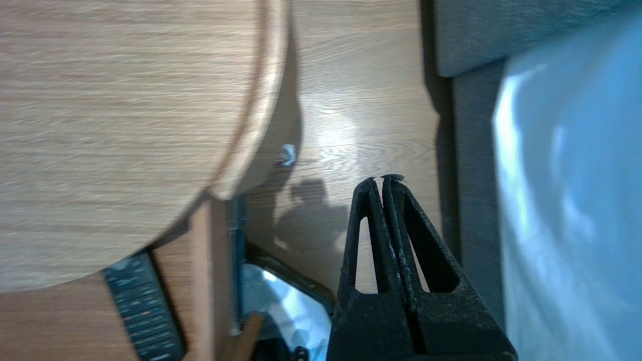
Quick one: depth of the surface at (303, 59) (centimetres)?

77.1

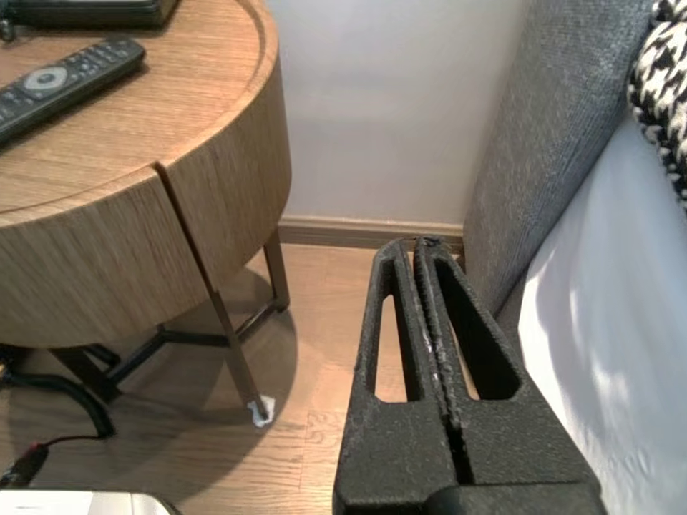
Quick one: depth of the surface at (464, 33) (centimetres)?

62.1

